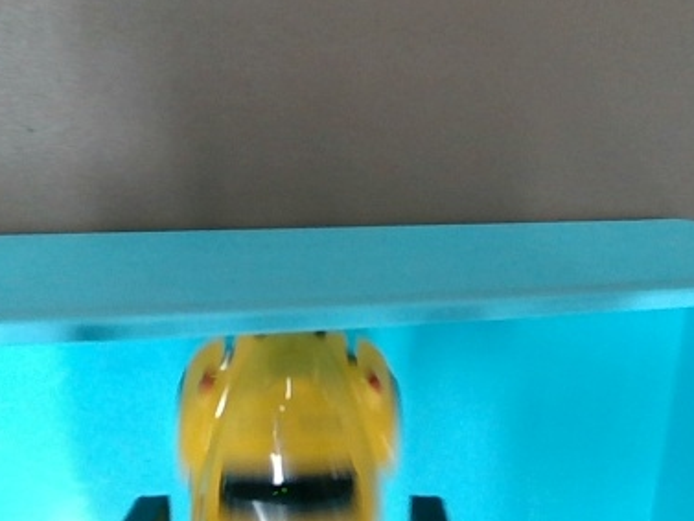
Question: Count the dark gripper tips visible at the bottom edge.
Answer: Two.

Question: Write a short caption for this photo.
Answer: A glossy yellow toy car sits against the wall of a bright blue bin.

Question: need distance point (659, 262) to the teal bin at (293, 275)
Measure in millimeters.
Answer: 83 millimeters.

Question: Using depth, how far is the yellow beetle car at (286, 496) from point (312, 150), in millimeters?
Answer: 109 millimeters.

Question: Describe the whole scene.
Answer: The camera looks down into a bright blue bin with a shiny yellow toy car against its wall. Beyond the bin's rim is a plain brownish-grey surface. Two dark gripper tips show at the bottom edge of the picture.

